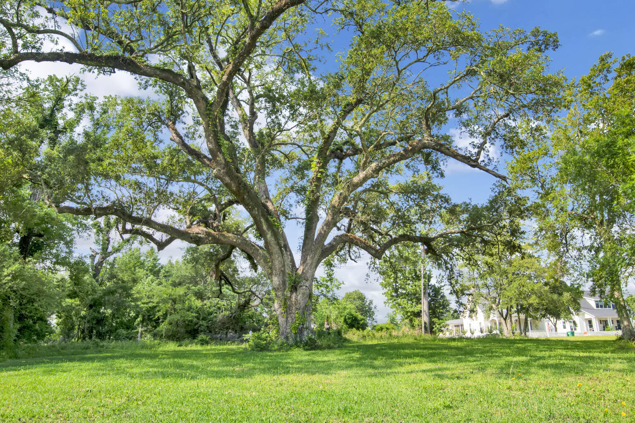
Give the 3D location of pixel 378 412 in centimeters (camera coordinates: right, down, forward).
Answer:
(77, 256, 522)

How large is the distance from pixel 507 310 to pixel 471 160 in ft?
113

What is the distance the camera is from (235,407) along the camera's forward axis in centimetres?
542

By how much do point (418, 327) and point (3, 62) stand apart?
35040mm

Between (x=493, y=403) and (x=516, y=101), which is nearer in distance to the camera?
(x=493, y=403)

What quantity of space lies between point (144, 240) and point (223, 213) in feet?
12.2

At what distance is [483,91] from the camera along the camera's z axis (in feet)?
47.3

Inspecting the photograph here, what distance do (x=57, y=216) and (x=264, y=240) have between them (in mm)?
10191

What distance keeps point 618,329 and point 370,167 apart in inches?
2197

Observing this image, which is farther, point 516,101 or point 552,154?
point 552,154

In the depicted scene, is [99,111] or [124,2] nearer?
[124,2]

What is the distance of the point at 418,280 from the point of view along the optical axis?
124 feet

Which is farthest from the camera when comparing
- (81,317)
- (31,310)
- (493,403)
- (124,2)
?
(81,317)

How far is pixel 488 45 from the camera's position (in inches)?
525

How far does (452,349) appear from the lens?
14.7 m

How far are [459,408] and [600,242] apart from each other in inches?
568

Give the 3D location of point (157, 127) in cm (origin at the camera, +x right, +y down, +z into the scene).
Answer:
(-639, -336, 1586)

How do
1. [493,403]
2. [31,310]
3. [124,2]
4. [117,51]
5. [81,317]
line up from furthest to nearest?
[81,317] > [31,310] > [117,51] > [124,2] > [493,403]

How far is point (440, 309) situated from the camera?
41491mm

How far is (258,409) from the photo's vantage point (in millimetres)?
5326

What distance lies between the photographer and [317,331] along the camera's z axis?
1775 centimetres

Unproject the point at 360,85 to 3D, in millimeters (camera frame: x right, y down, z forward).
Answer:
(1522, -4514, 14479)

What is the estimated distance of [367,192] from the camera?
18.1 m
